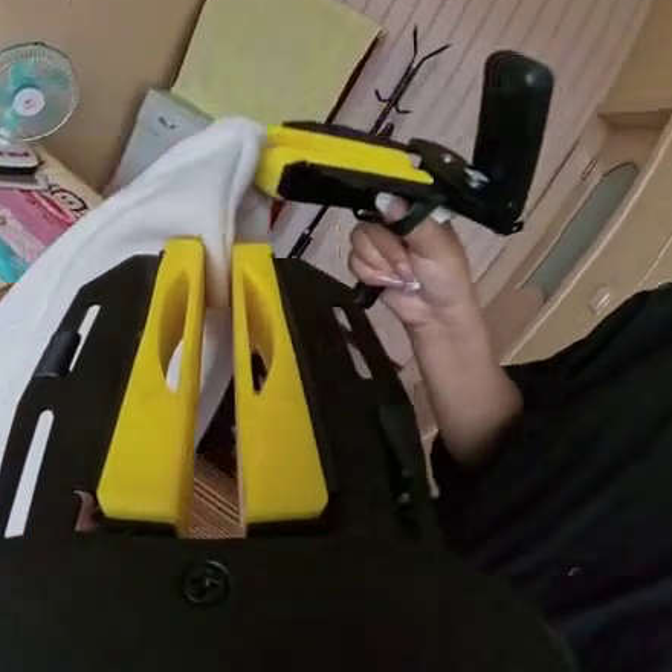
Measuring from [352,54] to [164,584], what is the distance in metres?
2.53

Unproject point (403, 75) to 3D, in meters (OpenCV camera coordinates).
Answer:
(0.460, -1.456, 2.201)

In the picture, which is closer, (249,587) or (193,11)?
(249,587)

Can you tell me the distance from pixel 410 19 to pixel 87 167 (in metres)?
2.23

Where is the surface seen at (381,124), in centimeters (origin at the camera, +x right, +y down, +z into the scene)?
(30.3, -118.9, 230.0)

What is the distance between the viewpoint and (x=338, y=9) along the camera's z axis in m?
1.94

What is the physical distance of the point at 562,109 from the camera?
2348 millimetres

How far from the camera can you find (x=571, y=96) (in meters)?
2.31

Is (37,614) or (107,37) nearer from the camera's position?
(37,614)

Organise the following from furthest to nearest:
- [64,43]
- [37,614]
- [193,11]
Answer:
[193,11], [64,43], [37,614]

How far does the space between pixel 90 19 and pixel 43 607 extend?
2.25 metres

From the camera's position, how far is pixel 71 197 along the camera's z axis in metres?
1.35

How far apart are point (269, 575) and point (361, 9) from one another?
299.6 cm

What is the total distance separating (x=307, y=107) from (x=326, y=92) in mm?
138

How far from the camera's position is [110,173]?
2328 mm

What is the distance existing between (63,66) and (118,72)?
0.90 metres

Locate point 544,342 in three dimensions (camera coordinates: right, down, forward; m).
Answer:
(0.944, 0.061, 1.888)

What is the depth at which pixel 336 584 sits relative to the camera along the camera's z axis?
0.06 m

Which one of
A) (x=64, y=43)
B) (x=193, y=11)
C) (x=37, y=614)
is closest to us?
(x=37, y=614)

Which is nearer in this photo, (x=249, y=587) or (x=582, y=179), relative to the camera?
(x=249, y=587)

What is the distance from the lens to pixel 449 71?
2.33 meters

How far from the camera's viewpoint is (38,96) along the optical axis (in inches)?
42.83

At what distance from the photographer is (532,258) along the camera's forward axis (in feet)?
9.11
